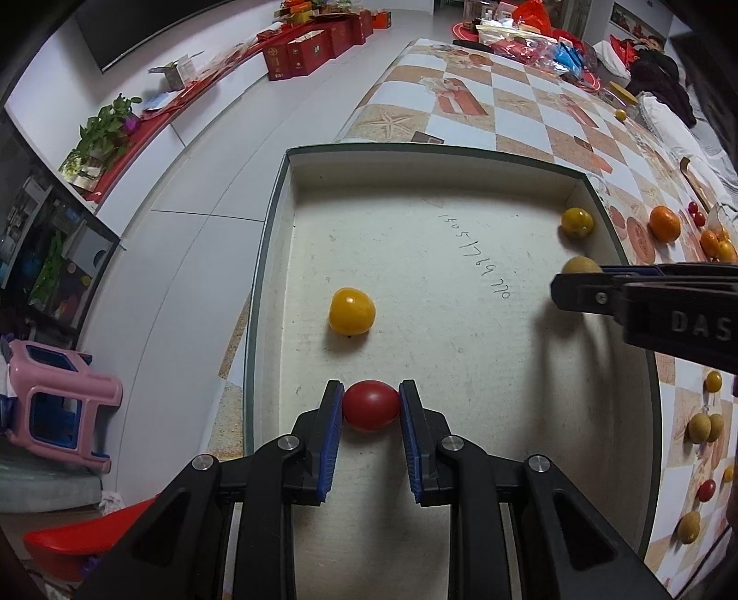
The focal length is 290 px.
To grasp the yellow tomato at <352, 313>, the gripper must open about 2.1 cm.
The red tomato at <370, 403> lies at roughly 10.9 cm from the camera.
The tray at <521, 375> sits 13.1 cm from the camera.
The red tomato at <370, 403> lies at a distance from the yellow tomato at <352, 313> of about 3.9 cm.
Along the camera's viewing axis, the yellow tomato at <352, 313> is 12.4 cm out.
